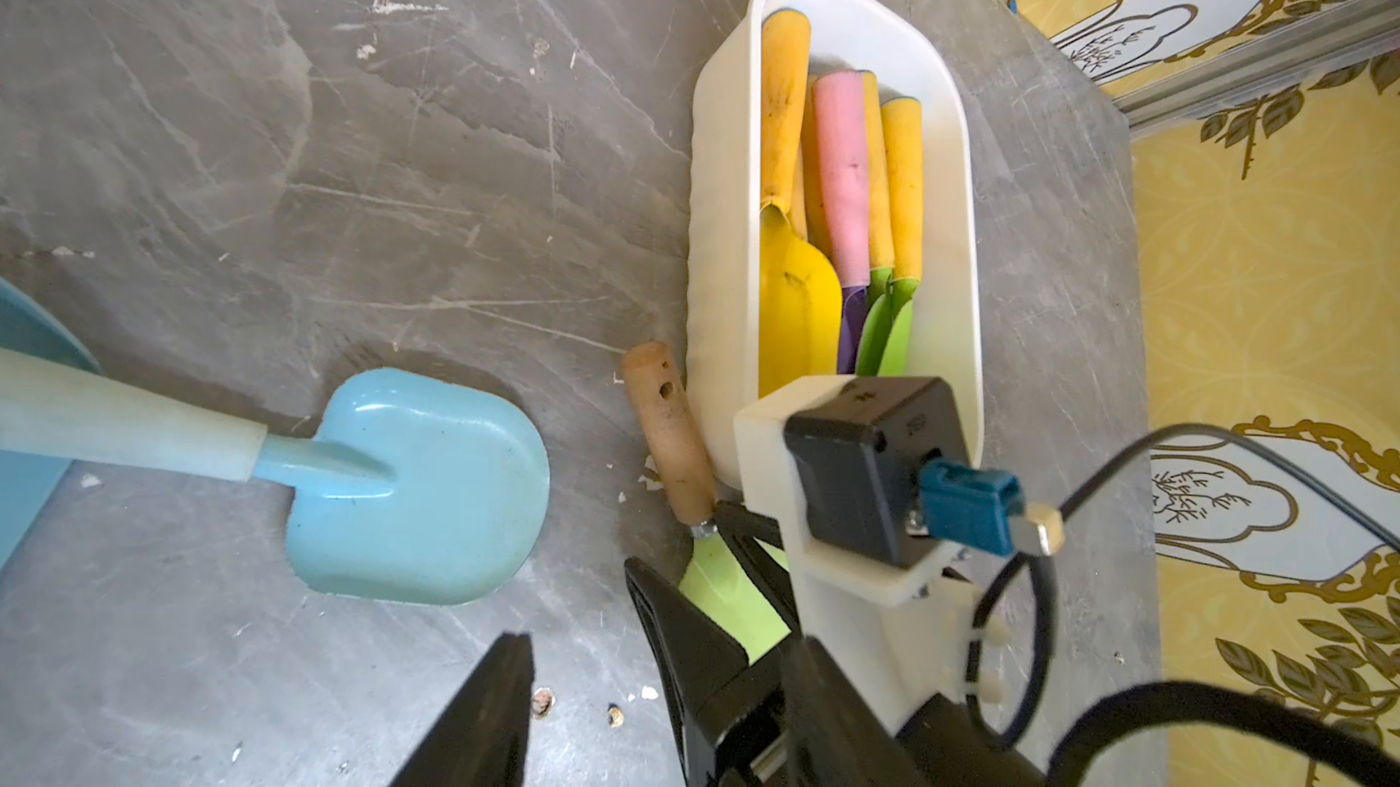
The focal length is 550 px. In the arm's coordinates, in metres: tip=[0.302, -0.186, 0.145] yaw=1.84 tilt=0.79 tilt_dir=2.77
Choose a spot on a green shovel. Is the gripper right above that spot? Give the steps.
Green shovel: at (669, 433)
Spot straight below the gripper: (463, 544)
Gap right in the image ≈ 0.081 m
Gap up in the image ≈ 0.039 m
Image right, in the arm's axes = (cos(yaw), sin(yaw)) = (cos(1.84), sin(1.84)) = (-0.266, 0.964)
Image up, in the arm's axes = (-sin(yaw), cos(yaw)) = (-0.964, -0.266)
Move = gap right · image right + gap up · image up = 0.081 · (-0.266, 0.964) + 0.039 · (-0.964, -0.266) = (-0.059, 0.068) m
New position = tip + move = (0.302, -0.186) + (-0.059, 0.068) = (0.243, -0.118) m
Distance to move = √((-0.059)² + 0.068²) = 0.090 m
Lined up (within 0.02 m)? 0.090 ≥ 0.02, so no
